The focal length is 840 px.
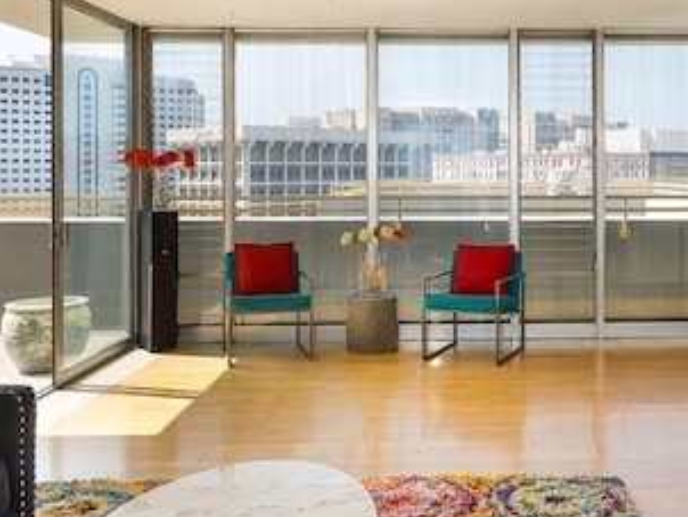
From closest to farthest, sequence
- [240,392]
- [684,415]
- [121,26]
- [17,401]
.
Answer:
[17,401] → [684,415] → [240,392] → [121,26]

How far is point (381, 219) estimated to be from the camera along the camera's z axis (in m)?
7.12

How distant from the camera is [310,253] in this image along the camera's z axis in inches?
283

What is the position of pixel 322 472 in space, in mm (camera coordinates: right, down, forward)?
(-58, 662, 2664)

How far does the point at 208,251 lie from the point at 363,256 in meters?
1.31

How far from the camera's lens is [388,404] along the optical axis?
16.4 ft

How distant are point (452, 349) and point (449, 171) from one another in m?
1.54

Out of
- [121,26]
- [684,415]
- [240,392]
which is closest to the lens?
[684,415]

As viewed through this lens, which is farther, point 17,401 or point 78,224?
point 78,224

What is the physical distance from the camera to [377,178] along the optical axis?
7.08 meters

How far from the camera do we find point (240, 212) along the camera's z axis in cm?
720

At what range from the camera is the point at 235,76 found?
707cm

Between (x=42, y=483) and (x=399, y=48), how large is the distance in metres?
4.52

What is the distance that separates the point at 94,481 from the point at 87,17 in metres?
3.57

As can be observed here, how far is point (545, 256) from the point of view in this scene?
7.00m

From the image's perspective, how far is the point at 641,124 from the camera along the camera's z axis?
6822mm

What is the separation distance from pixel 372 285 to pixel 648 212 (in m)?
2.44

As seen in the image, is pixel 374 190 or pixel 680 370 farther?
pixel 374 190

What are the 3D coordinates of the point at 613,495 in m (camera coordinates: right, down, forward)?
(1.12, 0.98, 3.40)

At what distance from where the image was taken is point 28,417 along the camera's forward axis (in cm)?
279

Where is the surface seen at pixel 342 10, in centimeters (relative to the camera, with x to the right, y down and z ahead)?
(0, -180, 601)

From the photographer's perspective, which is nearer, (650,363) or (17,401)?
(17,401)

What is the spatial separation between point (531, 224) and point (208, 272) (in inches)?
109
